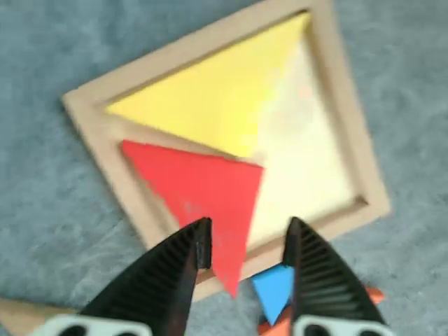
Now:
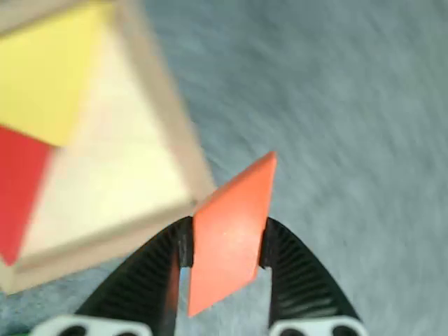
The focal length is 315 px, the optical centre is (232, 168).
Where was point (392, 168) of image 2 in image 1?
out of view
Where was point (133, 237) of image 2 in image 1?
[248, 256]
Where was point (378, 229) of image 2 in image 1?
out of view
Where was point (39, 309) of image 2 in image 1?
hidden
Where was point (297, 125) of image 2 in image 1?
[417, 166]
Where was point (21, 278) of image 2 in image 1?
hidden
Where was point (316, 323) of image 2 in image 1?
on the gripper
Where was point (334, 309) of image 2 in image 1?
on the gripper
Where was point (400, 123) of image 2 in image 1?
out of view
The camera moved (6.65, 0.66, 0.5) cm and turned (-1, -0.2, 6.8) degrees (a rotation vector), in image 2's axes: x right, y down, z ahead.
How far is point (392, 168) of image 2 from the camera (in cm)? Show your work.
Match in image 1: out of view, so can't triangulate
Estimated depth: about 18.3 cm
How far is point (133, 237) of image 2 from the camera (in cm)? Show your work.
Match in image 1: (248, 256)
Lens distortion: small
Without the rotation = (248, 256) rotated by (1, 0.2, -6.8) degrees = (259, 248)
Disparity in x = 259 - 133 = 126 px
Pixels from centre = 259 - 232 = 27 px
Depth = (focal length * move right - pixels from centre * move ahead) / disparity = (315 * 6.65 - 27 * 0.5) / 126 = (2094.75 - 13.5) / 126 = 2081.25 / 126 = 16.5 cm
